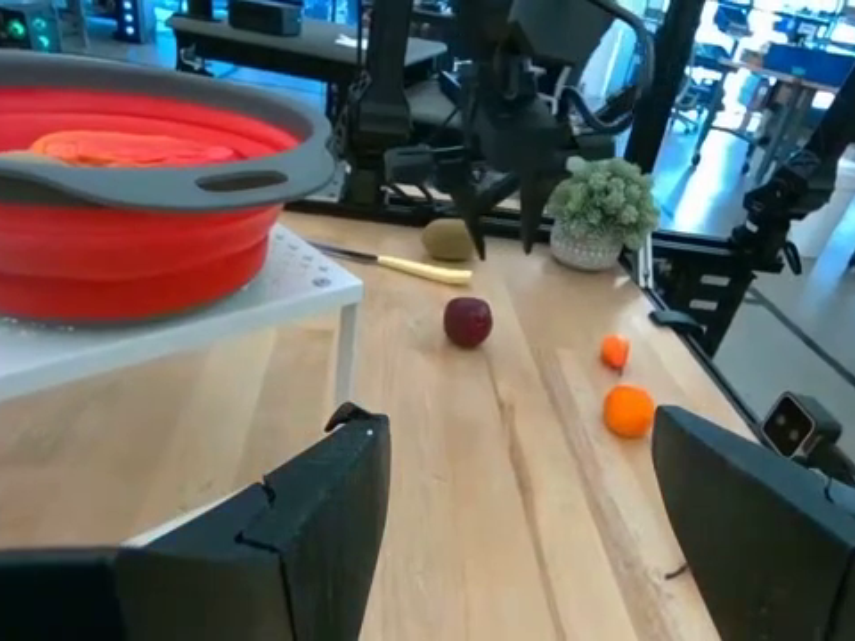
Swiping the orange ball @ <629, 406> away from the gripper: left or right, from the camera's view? right
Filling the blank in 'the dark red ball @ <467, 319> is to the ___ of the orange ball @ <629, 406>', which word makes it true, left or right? left
